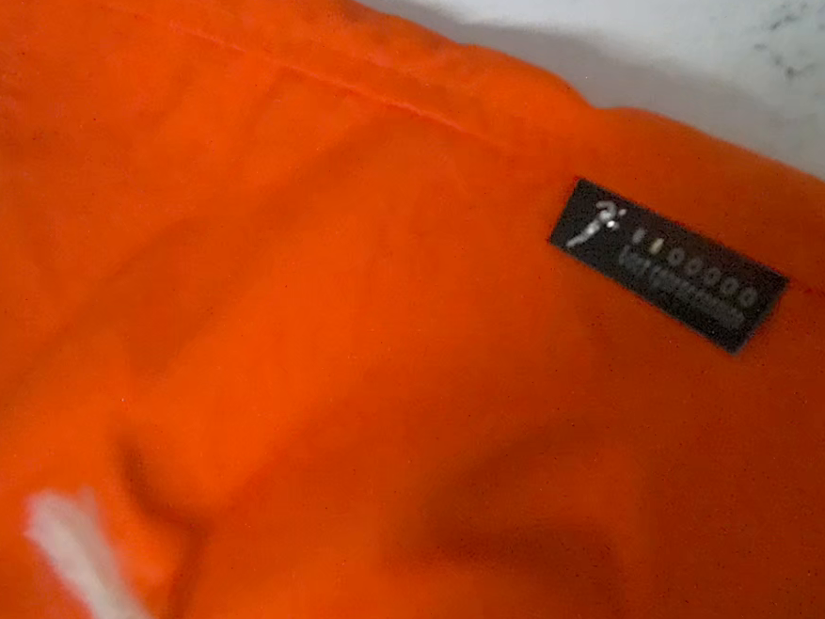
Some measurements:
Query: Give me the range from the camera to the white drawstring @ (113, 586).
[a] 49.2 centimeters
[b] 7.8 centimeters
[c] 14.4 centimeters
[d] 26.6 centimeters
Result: c
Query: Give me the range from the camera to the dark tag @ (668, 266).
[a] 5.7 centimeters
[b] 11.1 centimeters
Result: b
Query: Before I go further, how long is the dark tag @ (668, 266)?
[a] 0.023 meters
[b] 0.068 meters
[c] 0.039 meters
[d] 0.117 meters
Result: c
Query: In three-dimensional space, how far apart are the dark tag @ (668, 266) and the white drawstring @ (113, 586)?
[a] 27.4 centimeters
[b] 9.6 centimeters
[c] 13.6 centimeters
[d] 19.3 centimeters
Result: c
